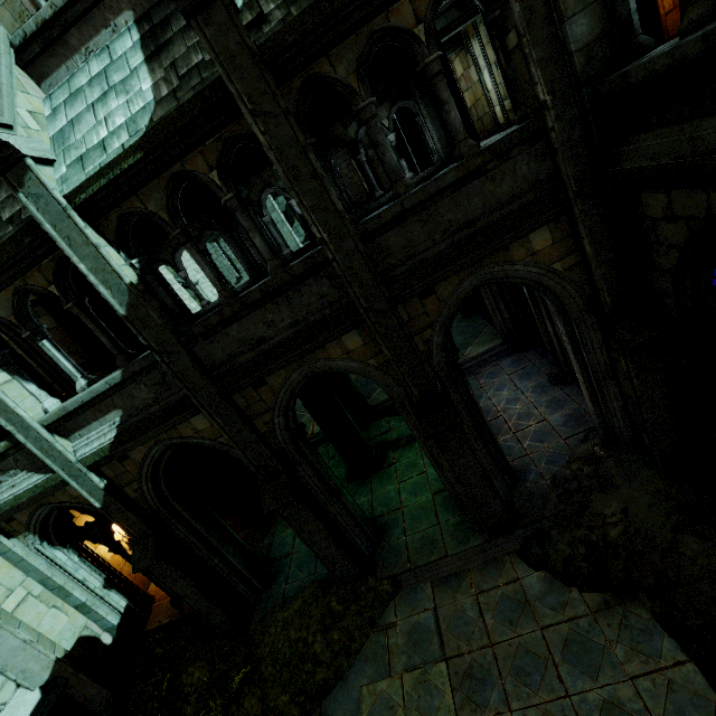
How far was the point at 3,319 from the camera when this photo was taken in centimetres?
581

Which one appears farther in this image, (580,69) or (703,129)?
(580,69)

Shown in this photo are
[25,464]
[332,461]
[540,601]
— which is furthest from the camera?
[332,461]

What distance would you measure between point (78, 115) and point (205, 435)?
5252 mm

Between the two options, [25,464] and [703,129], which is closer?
[703,129]

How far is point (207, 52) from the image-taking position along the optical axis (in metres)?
4.18

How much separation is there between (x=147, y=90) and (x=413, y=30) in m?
3.49

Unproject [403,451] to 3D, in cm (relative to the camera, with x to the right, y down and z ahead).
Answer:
(132, 272, 1044)

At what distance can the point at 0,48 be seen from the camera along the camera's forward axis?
4984 millimetres

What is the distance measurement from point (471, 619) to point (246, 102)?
333 inches

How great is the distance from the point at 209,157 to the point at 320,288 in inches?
90.9

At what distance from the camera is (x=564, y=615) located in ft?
18.1

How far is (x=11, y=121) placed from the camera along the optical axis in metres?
4.50

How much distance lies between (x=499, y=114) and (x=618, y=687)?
17150 millimetres

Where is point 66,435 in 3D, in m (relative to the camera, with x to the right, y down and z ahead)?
(-5.38, 1.44, 6.61)

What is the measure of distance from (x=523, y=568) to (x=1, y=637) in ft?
32.6

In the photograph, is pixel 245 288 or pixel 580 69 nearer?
pixel 580 69

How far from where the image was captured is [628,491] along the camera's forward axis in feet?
20.4

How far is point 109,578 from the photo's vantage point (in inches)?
342

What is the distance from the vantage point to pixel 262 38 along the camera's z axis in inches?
165

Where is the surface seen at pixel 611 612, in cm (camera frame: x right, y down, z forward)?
(372, 374, 526)

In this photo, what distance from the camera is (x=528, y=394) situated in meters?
9.70

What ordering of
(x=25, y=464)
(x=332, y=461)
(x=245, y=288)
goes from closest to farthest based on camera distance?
(x=25, y=464) → (x=245, y=288) → (x=332, y=461)
